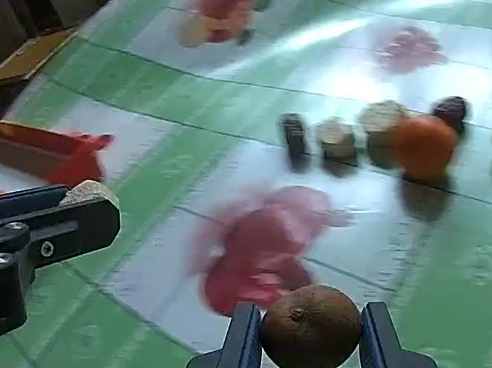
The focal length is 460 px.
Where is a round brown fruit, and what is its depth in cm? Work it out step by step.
Location: (312, 325)
Edges: (274, 363), (347, 297)
Size in pixels = sqrt((347 - 274)^2 + (363 - 297)^2) = 98 px
True size ≈ 2.6 cm
Distance from the camera = focal length * true size / size in pixels = 460 * 2.6 / 98 = 12.2 cm
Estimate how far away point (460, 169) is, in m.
0.25
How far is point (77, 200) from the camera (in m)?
0.17
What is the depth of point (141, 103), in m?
0.37
